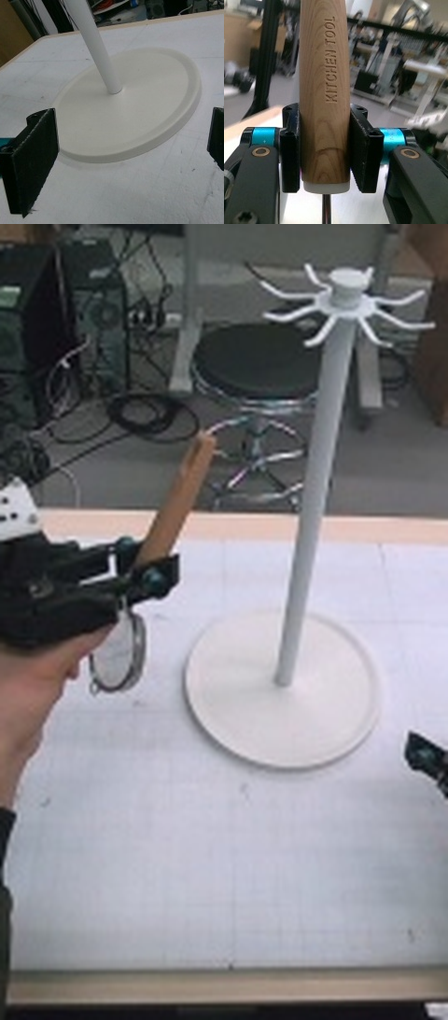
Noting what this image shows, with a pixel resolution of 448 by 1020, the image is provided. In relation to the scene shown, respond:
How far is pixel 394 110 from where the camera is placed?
10.974ft

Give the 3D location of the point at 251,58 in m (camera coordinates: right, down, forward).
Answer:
(-1.259, -0.805, 2.855)

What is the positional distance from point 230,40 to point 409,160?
3.140 m

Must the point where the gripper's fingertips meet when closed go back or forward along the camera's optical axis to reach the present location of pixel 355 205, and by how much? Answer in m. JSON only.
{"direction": "forward", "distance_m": 0.295}

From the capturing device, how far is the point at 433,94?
10.985 ft

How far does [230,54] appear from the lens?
2688 millimetres

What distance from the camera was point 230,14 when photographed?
251.5cm

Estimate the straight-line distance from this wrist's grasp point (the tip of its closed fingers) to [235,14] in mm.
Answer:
3129

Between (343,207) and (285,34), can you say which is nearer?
(343,207)

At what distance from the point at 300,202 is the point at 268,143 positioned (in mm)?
316

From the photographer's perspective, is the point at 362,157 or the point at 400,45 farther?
the point at 400,45

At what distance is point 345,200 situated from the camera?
41.5cm

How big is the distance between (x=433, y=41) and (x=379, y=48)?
9.118 feet

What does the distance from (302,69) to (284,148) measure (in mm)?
34

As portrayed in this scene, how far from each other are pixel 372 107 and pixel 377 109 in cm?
7.6

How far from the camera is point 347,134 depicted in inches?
3.58

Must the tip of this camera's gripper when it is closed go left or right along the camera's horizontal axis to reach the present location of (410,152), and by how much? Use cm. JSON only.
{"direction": "right", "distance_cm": 3.4}

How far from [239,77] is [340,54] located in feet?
7.953

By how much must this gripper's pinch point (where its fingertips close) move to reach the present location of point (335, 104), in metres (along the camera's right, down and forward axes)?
(0.008, -0.009, -0.029)

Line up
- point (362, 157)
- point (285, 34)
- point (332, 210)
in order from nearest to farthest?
point (362, 157), point (332, 210), point (285, 34)

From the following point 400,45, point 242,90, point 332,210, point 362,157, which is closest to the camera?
point 362,157

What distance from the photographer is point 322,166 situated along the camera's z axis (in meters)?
0.085

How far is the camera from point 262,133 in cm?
8.3

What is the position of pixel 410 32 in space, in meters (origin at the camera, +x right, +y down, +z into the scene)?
(0.338, -0.371, 1.002)

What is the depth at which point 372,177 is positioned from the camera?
78 mm

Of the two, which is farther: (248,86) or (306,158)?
(248,86)

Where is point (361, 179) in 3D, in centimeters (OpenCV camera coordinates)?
(0.9, 2.6, 7.9)
